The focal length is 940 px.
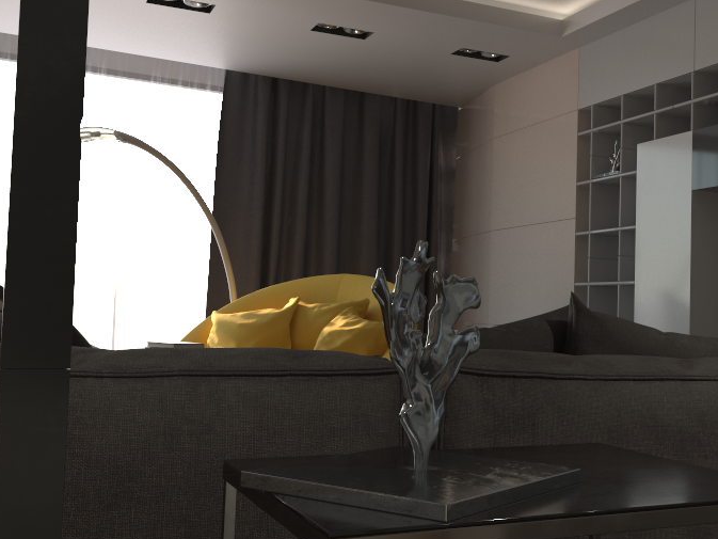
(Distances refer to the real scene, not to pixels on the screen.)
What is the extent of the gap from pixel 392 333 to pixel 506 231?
5.73m

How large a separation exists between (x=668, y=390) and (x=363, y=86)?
19.4ft

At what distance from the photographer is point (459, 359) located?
1.17 m

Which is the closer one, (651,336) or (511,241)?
(651,336)

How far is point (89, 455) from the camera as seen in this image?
4.80 ft

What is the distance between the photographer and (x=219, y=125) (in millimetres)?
7101

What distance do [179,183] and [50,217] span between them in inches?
248

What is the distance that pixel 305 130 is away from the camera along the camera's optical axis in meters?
7.40

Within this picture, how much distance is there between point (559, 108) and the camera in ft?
20.0

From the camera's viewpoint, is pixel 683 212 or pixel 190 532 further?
pixel 683 212

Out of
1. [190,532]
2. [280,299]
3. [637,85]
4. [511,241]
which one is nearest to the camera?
[190,532]

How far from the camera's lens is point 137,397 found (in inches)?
59.0

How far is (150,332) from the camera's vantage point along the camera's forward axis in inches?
286

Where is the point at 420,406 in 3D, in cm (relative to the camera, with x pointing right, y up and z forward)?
(7, -16, 111)

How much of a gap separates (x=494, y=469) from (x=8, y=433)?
552mm

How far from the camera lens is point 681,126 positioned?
16.9 ft

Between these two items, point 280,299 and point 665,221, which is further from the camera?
point 280,299

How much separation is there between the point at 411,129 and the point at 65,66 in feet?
22.4

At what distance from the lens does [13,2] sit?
5.77 metres

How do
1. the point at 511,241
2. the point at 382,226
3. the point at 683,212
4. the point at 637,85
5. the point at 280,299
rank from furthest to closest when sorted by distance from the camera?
the point at 382,226, the point at 511,241, the point at 280,299, the point at 637,85, the point at 683,212

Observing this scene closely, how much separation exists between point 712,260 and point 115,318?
4338 millimetres

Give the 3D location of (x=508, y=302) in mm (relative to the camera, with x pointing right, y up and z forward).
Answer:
(1065, -237, 6630)

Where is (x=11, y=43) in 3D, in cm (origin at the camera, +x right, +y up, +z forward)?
(-239, 158, 693)
